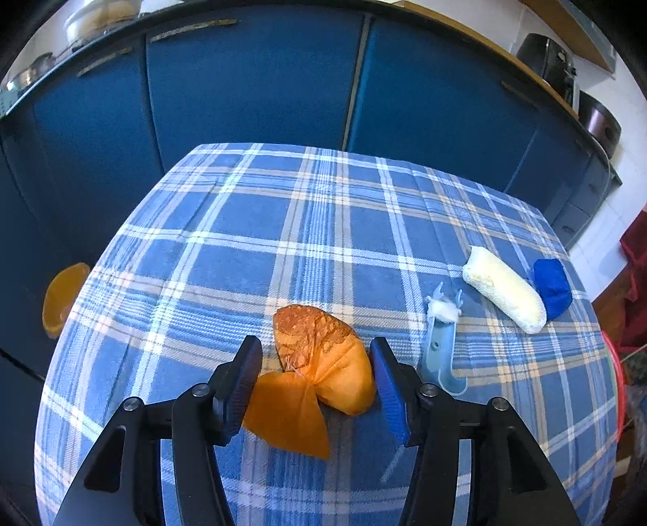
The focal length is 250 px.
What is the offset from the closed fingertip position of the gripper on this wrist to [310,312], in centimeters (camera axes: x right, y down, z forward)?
(-0.3, -1.7, -1.1)

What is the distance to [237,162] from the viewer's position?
0.804ft

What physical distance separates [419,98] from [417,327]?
431mm

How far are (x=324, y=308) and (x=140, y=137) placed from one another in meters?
0.498

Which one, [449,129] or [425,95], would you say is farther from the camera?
[449,129]

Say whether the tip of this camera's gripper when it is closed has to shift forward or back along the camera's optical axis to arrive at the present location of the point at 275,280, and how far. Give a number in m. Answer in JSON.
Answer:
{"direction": "forward", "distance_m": 0.023}

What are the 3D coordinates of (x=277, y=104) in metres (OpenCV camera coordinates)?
(-0.071, -0.298, 0.356)

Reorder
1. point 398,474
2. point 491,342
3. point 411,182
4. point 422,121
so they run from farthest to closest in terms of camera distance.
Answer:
point 422,121 → point 411,182 → point 491,342 → point 398,474

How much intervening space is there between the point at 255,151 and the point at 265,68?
0.195 m

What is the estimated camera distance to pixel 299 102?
357mm

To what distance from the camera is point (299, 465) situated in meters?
0.091

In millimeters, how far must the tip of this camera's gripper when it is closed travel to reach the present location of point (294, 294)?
33

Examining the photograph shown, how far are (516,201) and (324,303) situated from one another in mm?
363

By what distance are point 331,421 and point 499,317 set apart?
145 mm

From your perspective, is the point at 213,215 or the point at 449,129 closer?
the point at 213,215

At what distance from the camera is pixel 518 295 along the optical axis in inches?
5.50

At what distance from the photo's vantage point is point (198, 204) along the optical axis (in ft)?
0.634

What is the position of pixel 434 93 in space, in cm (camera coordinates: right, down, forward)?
(21.6, -34.1, 33.4)

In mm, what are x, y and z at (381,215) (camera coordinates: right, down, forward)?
(55, -52, 206)

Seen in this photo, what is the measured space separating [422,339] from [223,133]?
45.5cm

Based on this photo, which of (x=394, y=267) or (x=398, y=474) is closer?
(x=398, y=474)

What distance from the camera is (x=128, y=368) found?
104mm

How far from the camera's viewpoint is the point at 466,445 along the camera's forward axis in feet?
0.320

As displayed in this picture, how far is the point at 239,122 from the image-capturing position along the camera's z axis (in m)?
0.372

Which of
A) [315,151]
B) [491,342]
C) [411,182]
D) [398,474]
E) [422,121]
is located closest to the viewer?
[398,474]

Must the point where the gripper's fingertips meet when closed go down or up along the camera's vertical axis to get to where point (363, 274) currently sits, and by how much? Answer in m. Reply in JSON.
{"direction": "up", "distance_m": 0.036}

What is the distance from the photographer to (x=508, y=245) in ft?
0.693
